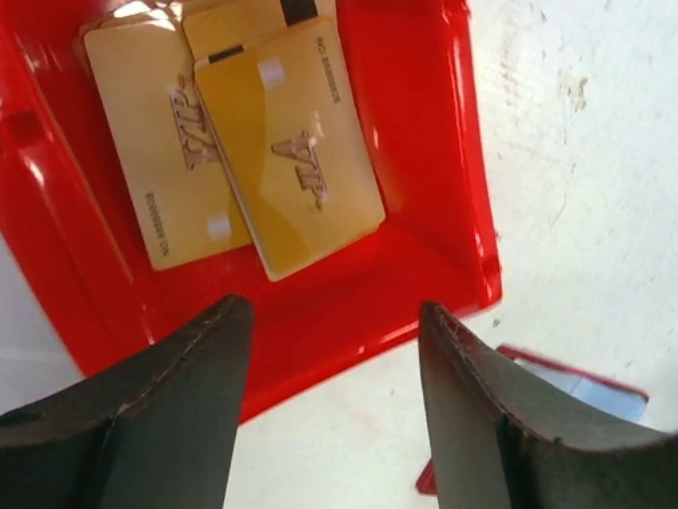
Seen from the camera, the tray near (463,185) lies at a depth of 179 mm.
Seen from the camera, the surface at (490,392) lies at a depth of 86 mm.
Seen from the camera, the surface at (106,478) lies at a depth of 66 mm.
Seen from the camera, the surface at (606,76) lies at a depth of 284 mm.
